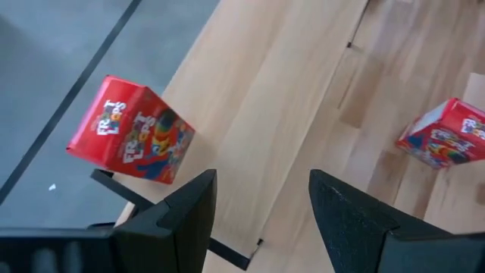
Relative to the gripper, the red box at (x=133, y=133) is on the left.
